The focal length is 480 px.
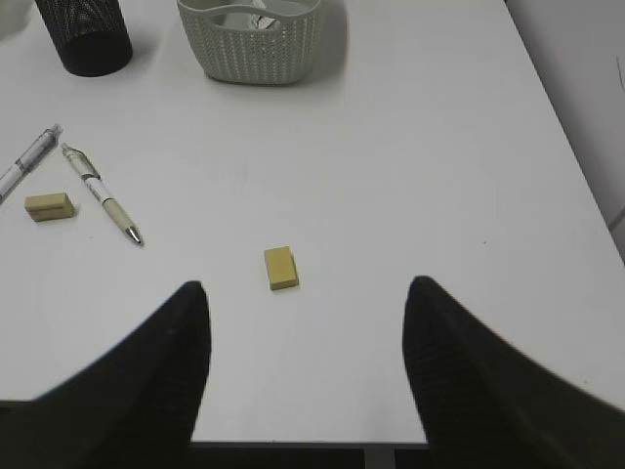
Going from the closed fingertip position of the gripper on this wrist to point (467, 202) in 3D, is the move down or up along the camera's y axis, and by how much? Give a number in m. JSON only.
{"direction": "up", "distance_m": 0.037}

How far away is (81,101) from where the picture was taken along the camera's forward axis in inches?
19.97

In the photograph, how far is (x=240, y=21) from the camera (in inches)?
22.00

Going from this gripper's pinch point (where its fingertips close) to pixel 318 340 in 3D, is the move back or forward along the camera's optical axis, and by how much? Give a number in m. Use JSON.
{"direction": "forward", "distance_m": 0.230}

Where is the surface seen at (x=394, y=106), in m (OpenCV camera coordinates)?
(0.085, -0.117, 0.512)

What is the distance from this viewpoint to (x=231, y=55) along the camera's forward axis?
0.492 m

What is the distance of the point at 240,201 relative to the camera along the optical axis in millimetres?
428

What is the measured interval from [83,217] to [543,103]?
1.546ft

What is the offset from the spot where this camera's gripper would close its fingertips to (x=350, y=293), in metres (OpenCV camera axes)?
(0.029, 0.035, 0.254)

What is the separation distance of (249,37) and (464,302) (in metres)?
0.316

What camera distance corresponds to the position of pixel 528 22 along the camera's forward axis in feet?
2.012

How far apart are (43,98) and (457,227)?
44.0cm

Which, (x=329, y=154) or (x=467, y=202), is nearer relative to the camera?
(x=467, y=202)

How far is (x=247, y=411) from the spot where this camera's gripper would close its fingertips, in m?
0.229

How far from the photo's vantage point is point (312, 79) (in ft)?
1.764

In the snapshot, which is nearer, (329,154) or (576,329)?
(576,329)

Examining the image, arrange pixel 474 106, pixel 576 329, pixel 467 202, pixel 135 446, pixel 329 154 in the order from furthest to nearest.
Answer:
pixel 474 106 → pixel 329 154 → pixel 467 202 → pixel 576 329 → pixel 135 446

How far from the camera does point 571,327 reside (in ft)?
1.188

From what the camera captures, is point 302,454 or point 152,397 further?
point 302,454

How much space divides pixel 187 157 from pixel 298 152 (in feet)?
0.351

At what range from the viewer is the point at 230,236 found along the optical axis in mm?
405

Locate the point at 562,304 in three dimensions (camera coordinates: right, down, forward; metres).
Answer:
(0.192, 0.068, 0.374)

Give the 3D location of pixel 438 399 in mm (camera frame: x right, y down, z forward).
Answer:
(25, 37, 98)

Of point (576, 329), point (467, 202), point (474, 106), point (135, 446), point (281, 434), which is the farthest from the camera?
point (474, 106)

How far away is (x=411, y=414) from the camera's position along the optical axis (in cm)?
32.1

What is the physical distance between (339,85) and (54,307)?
35.2cm

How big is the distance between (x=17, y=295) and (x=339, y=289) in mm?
247
